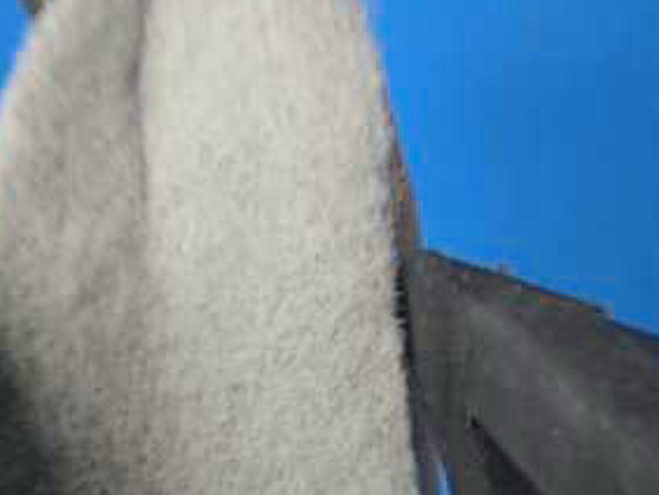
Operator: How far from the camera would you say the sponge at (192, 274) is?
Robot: 15.9 centimeters
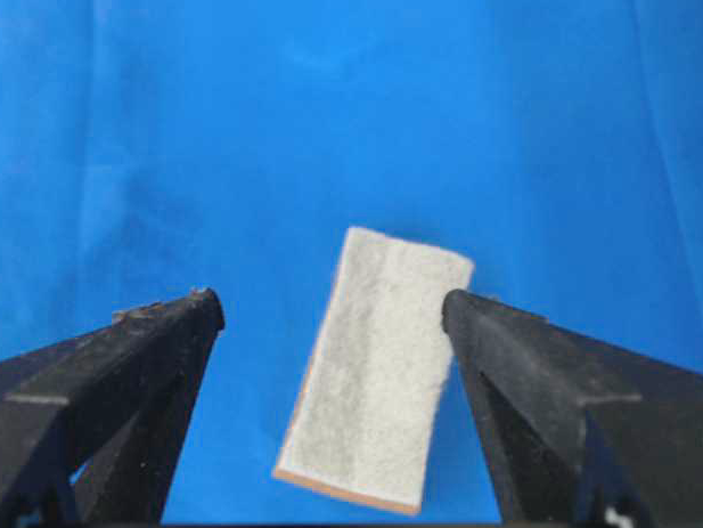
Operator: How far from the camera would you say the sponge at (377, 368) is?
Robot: 30.0 centimeters
